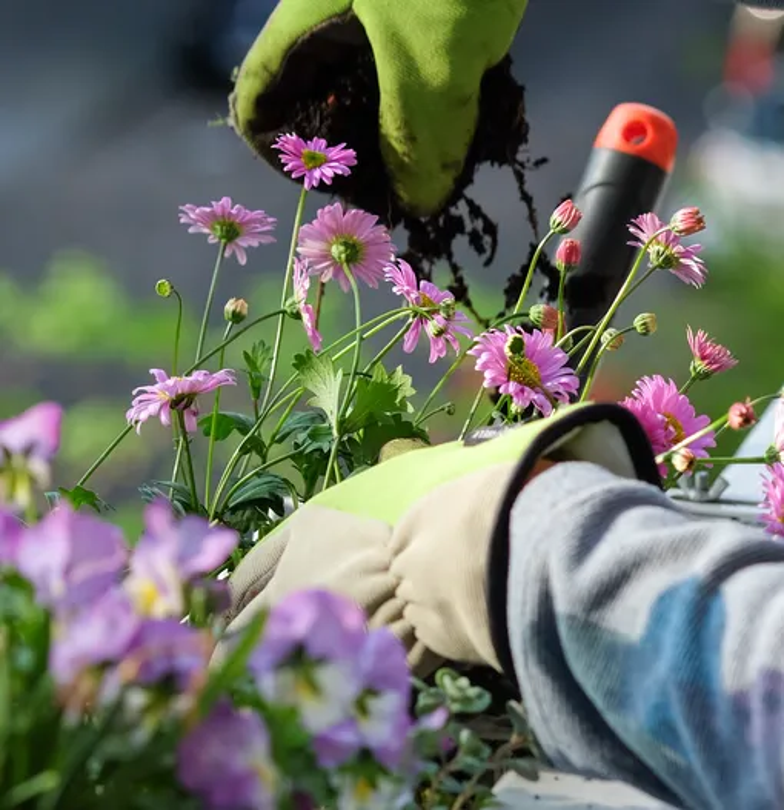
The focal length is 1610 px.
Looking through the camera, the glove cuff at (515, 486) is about fifty-six centimetres away.
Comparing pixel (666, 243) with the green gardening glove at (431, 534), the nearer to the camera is the green gardening glove at (431, 534).
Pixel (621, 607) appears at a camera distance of fifty-two centimetres.
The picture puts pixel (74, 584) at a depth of forty-three centimetres.
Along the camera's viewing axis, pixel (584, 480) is fifty-five centimetres out.
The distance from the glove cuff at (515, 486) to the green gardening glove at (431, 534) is four centimetres.
